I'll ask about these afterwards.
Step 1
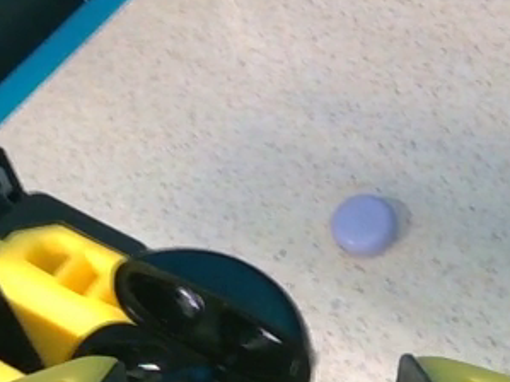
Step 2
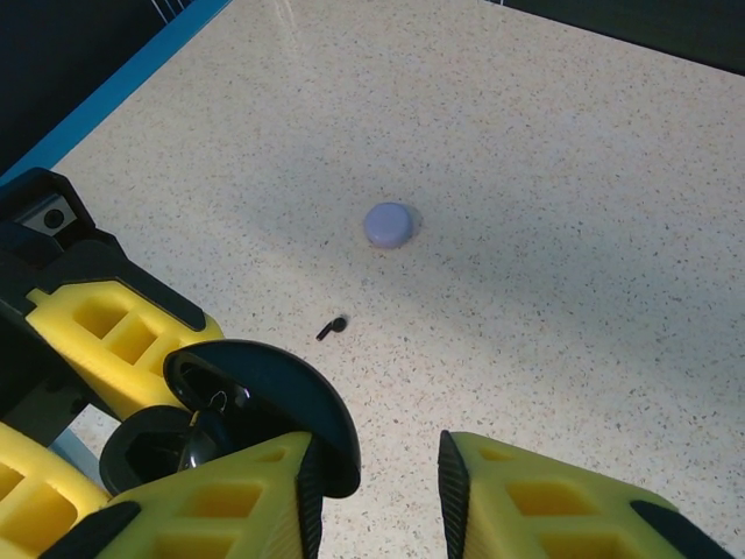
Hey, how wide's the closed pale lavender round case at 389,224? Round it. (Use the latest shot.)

roughly 5 cm

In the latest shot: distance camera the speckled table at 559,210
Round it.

Its depth is about 46 cm.

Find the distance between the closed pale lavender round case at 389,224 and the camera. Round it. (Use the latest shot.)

46 cm.

